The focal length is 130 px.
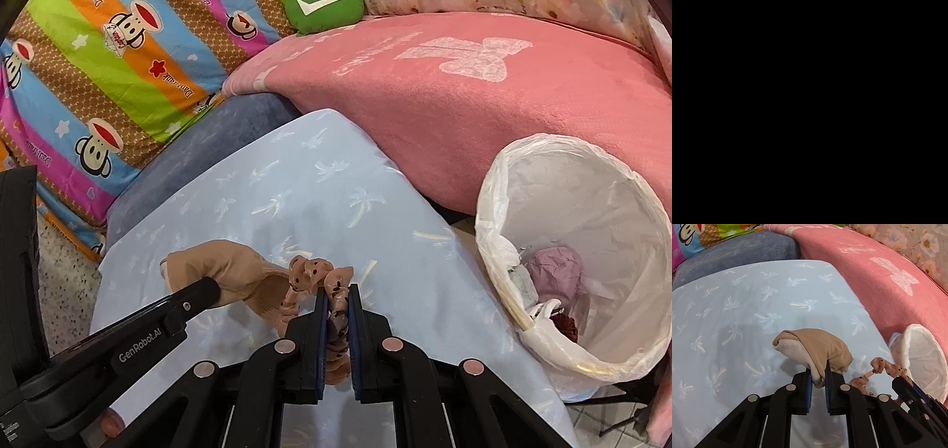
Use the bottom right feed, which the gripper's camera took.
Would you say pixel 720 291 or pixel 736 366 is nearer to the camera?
pixel 736 366

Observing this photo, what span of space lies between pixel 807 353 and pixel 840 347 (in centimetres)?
4.4

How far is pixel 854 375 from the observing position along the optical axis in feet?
0.650

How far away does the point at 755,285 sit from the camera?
278mm

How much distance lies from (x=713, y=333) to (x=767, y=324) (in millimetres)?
120

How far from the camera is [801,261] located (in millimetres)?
372

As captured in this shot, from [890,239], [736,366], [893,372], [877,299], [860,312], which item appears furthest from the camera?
[890,239]

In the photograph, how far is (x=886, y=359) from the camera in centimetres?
21.9

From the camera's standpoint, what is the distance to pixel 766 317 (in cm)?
23.6

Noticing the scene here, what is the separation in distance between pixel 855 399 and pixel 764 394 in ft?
0.486

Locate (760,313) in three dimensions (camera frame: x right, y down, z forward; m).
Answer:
(-0.100, -0.046, 0.238)

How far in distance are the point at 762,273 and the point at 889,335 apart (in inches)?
18.25

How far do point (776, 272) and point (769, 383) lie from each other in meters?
0.294

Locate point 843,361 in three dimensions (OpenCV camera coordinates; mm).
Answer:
(36, 27, 129)

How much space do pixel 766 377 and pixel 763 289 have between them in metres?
0.204

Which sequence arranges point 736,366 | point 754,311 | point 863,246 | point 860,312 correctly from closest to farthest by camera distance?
1. point 736,366
2. point 754,311
3. point 860,312
4. point 863,246

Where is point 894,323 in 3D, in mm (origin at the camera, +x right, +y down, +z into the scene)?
(286, -39, 354)

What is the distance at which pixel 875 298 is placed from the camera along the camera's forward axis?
1.229 ft

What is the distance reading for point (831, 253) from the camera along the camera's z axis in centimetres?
41.4

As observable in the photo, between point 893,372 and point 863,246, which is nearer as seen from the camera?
point 893,372

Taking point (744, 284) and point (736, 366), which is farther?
point (744, 284)

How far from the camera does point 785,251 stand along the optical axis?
54.4cm

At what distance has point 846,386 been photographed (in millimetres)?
78
